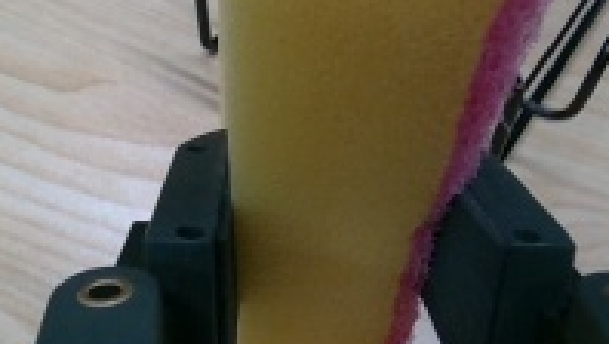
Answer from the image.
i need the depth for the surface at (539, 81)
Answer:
The distance from the camera to the surface at (539, 81) is 23.6 cm.
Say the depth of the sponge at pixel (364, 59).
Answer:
In this image, the depth of the sponge at pixel (364, 59) is roughly 6.5 cm.
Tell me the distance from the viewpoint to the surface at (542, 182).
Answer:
Measured from the camera, the surface at (542, 182) is 20.7 cm away.
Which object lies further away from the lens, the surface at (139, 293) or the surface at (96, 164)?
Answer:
Between the surface at (139, 293) and the surface at (96, 164), the one lying at greater depth is the surface at (96, 164).
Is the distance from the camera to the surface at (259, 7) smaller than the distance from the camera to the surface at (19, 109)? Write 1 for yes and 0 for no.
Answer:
1
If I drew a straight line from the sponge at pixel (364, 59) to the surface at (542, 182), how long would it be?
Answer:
The sponge at pixel (364, 59) and the surface at (542, 182) are 15.7 cm apart.
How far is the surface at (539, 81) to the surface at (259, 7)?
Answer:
Straight-line distance, the surface at (539, 81) to the surface at (259, 7): 19.3 cm.
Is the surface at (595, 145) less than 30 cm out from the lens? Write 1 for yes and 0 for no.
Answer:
1
